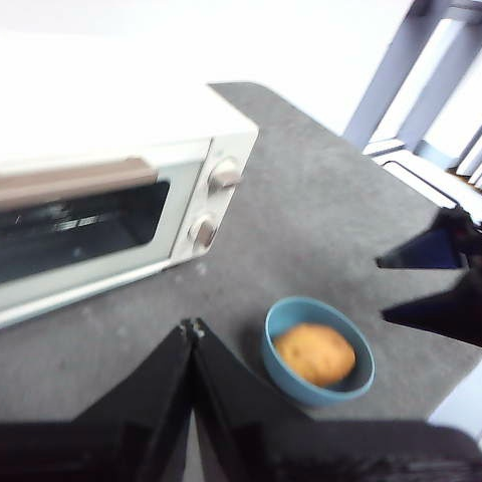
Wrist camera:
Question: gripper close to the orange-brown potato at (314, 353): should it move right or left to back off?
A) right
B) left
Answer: B

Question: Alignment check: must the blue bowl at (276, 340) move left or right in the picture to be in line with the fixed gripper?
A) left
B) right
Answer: A

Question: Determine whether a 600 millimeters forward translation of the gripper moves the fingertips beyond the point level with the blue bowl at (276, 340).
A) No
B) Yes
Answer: B

